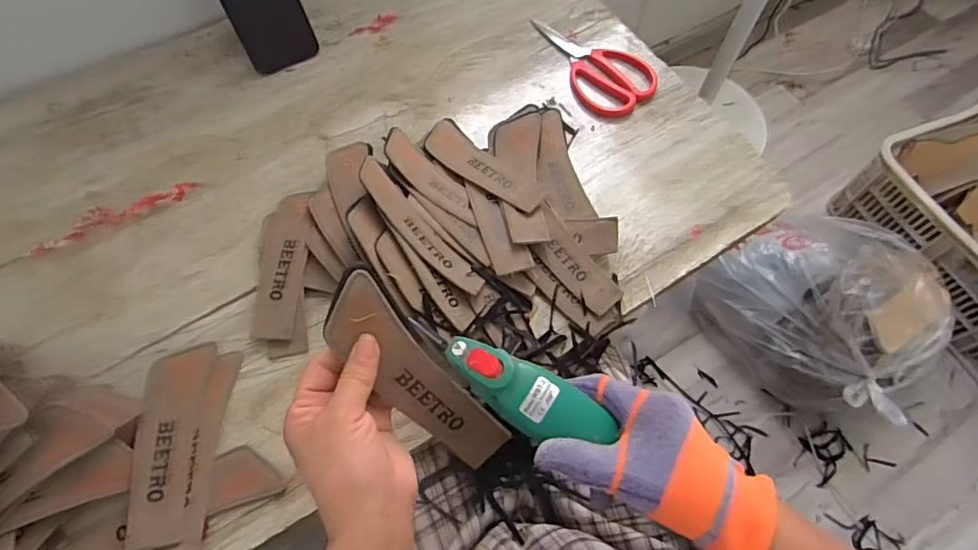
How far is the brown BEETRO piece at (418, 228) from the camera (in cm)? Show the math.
Opposite edges: (361, 168), (476, 295)
Real size ≈ 16.0 cm
Size in pixels = √((476 - 361)² + (295 - 168)²) = 171 px
Focal length ≈ 540 px
Depth = focal length × real size / size in pixels = 540 × 16.0 / 171 = 50.5 cm
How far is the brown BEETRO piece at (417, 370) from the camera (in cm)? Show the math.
Opposite edges: (337, 289), (486, 460)
Real size ≈ 15.4 cm
Size in pixels = √((486 - 337)² + (460 - 289)²) = 227 px
Depth = focal length × real size / size in pixels = 540 × 15.4 / 227 = 36.6 cm
